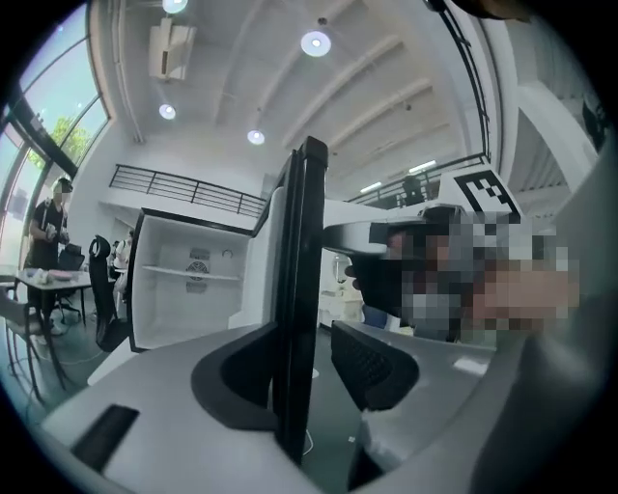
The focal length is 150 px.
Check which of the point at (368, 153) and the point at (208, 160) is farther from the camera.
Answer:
The point at (368, 153).
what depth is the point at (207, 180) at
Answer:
Around 3.85 metres.
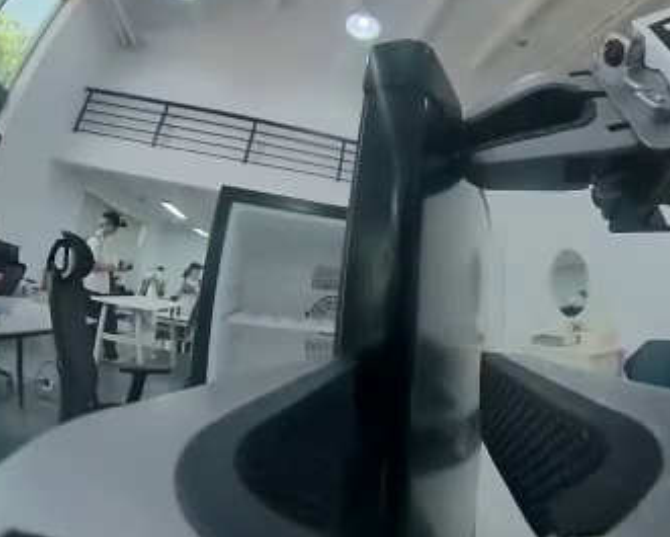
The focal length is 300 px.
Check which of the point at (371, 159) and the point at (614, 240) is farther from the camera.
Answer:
The point at (614, 240).
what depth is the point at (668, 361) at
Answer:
Around 1.18 metres.
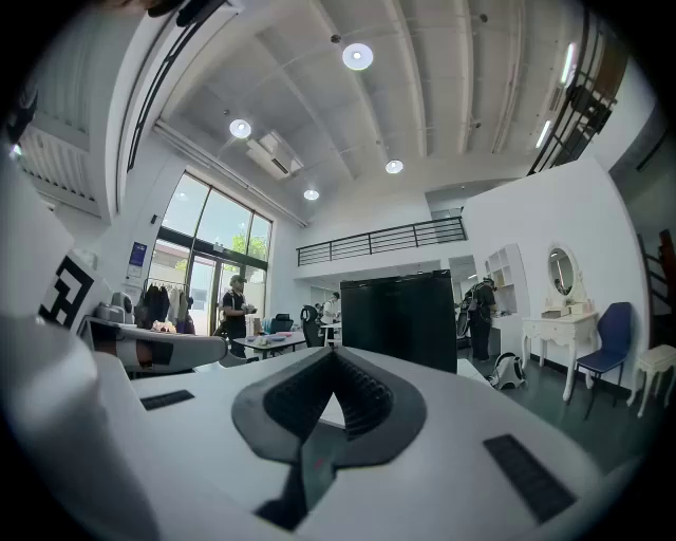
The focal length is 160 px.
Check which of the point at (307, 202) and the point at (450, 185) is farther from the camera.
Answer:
The point at (307, 202).
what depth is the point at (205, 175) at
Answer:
Around 3.26 metres.
